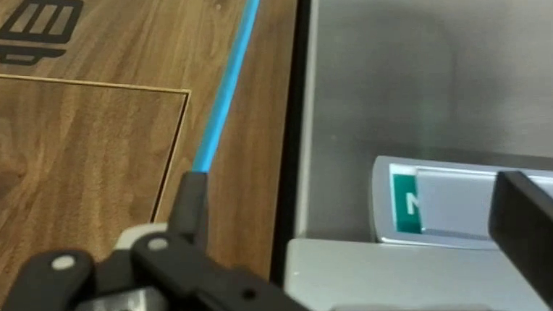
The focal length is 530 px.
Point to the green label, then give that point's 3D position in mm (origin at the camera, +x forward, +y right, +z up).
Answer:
[407, 204], at (269, 65, -24)

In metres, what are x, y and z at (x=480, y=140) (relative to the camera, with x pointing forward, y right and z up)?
(0.304, 0.115, 0.009)

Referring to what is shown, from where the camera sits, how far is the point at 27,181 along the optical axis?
29.3cm

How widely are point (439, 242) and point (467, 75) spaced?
0.132 meters

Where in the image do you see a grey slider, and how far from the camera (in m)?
[455, 202], 0.271 m

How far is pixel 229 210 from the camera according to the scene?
288 millimetres

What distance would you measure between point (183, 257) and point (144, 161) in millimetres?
204

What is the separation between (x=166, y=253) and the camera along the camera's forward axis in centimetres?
11.2

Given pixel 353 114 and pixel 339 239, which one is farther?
pixel 353 114

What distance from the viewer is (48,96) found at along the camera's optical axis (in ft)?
1.096

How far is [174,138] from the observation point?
318 mm

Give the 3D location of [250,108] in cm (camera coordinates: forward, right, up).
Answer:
(33.5, -1.6, 3.0)

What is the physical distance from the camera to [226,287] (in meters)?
0.095

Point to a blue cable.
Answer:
[250,12]

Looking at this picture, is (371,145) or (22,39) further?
(22,39)

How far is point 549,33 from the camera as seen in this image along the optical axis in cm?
37.0

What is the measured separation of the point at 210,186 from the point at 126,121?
0.238 ft

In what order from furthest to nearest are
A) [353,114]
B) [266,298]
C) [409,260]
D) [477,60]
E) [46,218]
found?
1. [477,60]
2. [353,114]
3. [46,218]
4. [409,260]
5. [266,298]

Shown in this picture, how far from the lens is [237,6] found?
1.312ft

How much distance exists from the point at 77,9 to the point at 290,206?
0.229 meters
